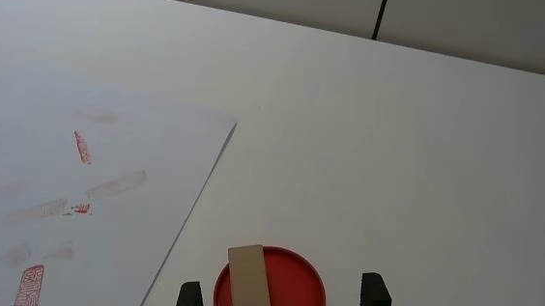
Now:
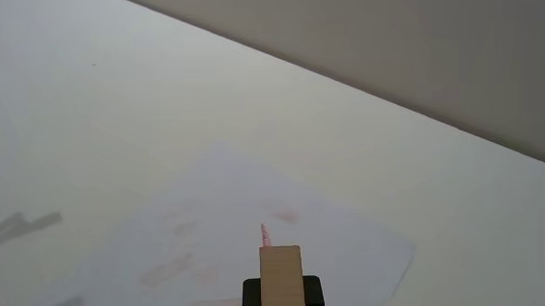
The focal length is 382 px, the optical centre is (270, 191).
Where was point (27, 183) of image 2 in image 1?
out of view
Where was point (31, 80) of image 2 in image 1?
out of view
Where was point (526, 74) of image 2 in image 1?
out of view
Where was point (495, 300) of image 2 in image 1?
[316, 150]
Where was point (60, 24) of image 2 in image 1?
out of view
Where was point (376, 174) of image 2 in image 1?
[196, 69]
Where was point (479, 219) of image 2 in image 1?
[297, 88]
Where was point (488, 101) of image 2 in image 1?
out of view
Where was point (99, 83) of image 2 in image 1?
out of view
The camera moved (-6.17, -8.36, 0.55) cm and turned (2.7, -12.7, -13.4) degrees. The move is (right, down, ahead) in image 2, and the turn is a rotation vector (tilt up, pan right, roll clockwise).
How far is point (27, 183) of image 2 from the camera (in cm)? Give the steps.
Same point in image 1: out of view, so can't triangulate
Depth by eye ≈ 33.9 cm
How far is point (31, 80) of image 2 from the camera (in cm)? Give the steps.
Same point in image 1: out of view, so can't triangulate
Depth by eye ≈ 43.2 cm
